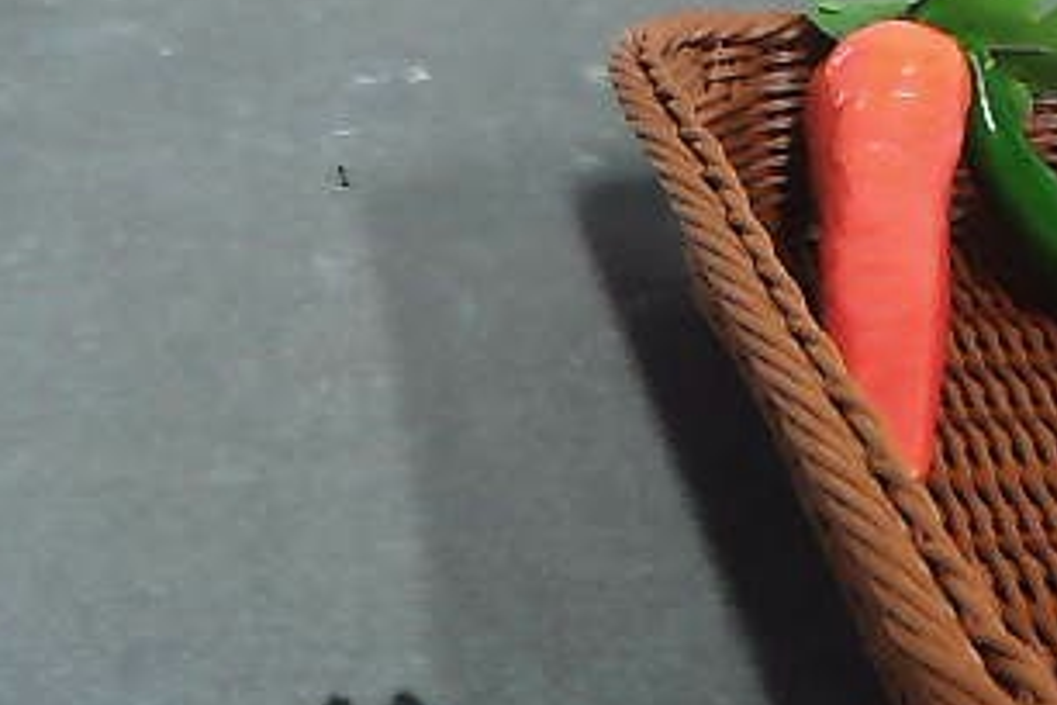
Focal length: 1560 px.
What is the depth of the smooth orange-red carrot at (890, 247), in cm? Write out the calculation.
True size ≈ 3.0 cm
Opposite edges: (818, 242), (952, 253)
Apparent size = √((952 - 818)² + (253 - 242)²) = 134 px
Distance = focal length × true size / apparent size = 1560 × 3.0 / 134 = 34.9 cm
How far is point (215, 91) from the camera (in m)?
0.53
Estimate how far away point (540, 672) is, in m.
0.30
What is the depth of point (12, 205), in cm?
45.2
